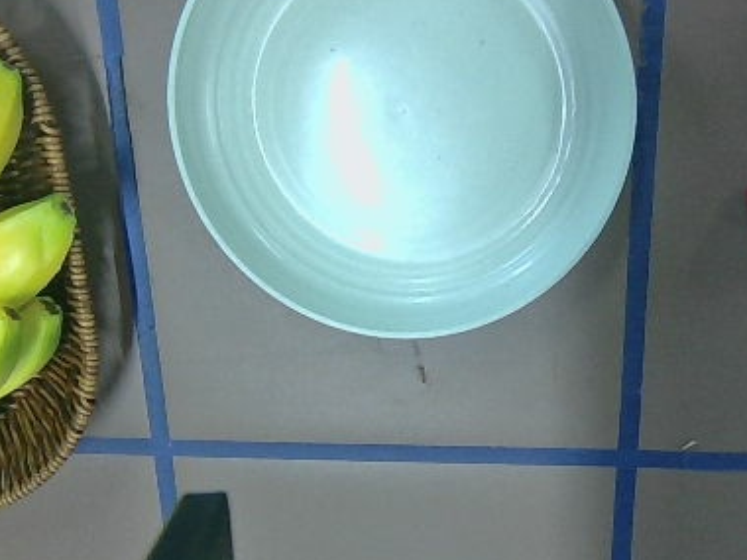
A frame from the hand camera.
Question: How far away is the plate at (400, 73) from the hand's fingertips?
Answer: That's about 10.9 inches.

